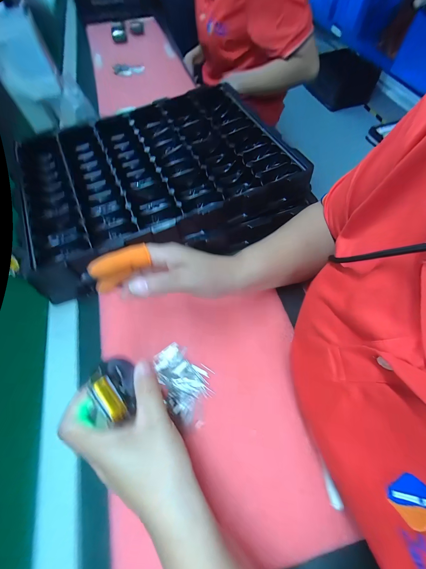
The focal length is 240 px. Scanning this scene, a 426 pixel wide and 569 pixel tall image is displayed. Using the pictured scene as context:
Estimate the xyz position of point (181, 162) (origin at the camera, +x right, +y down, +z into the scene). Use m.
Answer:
(-0.056, -0.219, 0.427)

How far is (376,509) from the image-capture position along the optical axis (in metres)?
0.163

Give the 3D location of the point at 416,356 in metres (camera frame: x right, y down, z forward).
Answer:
(0.140, 0.049, 0.164)

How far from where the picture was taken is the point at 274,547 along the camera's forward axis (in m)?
0.230

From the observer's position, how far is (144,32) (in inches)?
35.15

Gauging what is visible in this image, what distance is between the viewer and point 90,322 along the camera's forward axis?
1.347ft

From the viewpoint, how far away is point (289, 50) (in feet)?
2.046

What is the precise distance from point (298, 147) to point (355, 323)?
2254 mm

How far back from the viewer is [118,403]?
0.674 feet

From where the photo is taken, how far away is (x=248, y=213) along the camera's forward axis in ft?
1.288

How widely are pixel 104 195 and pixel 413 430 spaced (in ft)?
1.611

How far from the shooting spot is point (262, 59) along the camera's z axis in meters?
0.720

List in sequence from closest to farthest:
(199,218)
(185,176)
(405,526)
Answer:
(405,526) < (199,218) < (185,176)

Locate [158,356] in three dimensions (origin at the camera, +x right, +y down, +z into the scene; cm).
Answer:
(-7.2, 9.6, 31.8)

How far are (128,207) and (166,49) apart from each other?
0.797 metres

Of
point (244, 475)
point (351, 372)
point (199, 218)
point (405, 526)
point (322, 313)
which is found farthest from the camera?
point (199, 218)

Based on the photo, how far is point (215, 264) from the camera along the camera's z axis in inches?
10.53

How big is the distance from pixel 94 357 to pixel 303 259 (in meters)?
0.368

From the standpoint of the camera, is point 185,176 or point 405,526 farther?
point 185,176

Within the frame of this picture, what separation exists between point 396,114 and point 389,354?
111.63 inches

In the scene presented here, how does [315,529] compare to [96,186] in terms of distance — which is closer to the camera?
[315,529]

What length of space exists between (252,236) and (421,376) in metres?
0.292

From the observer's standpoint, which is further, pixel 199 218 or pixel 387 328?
pixel 199 218
